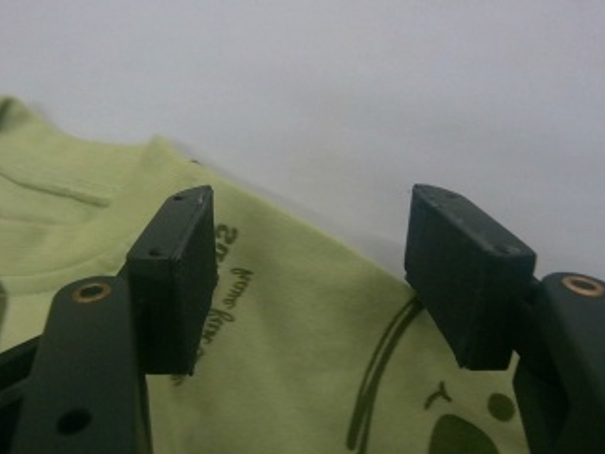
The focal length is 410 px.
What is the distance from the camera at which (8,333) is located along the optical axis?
0.10 metres

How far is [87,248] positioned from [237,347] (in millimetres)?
51

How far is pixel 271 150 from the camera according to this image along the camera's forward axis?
0.449 feet

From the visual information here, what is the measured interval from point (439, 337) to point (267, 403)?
4.2cm

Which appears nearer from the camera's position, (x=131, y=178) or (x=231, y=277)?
(x=231, y=277)

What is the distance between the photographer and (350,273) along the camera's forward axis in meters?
0.10

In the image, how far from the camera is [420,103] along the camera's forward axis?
14.5 centimetres

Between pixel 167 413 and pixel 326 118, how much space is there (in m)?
0.10

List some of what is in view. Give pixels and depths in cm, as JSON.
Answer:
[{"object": "garment", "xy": [280, 358], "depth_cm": 9.4}]

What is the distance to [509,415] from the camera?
0.09 meters

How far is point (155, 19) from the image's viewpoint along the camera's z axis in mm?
172

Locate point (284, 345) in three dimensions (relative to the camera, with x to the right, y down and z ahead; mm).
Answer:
(-4, 27, 95)

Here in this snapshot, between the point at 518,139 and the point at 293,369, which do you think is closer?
the point at 293,369

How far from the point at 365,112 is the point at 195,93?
6.3cm

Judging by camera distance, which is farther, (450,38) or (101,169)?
(450,38)

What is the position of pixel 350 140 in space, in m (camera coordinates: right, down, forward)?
(0.016, -0.029, 0.138)

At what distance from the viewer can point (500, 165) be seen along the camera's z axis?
0.431 ft

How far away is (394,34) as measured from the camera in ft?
0.53
